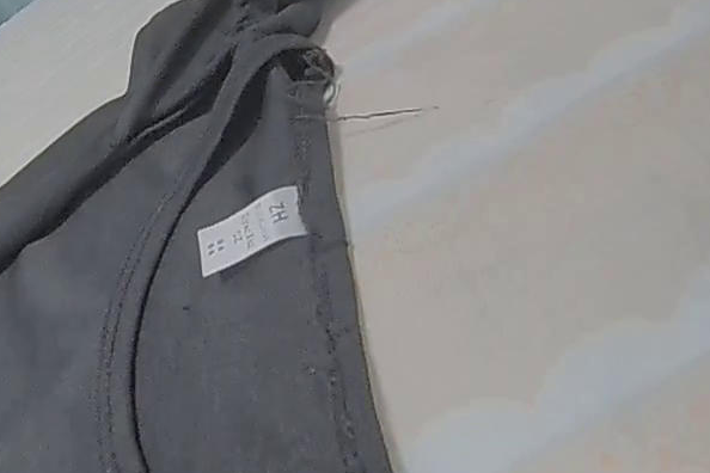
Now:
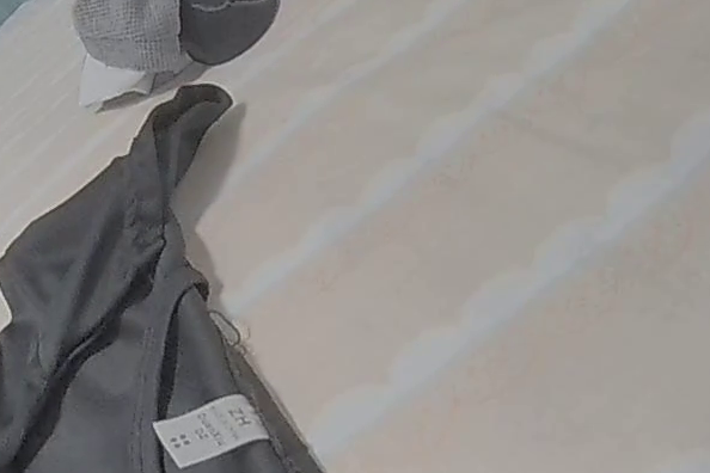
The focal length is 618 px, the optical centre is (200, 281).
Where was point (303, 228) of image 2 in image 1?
[663, 1]
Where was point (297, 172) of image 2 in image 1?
out of view
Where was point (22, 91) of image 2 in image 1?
out of view
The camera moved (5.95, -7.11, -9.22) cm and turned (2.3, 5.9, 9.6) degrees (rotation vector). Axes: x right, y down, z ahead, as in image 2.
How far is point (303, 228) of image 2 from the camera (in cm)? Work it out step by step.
Match in image 1: (663, 1)
Lens distortion: too large to triangulate
Depth by eye ~ 24.7 cm
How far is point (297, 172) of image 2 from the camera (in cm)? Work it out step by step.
Match in image 1: out of view, so can't triangulate
Depth by eye ~ 27.1 cm
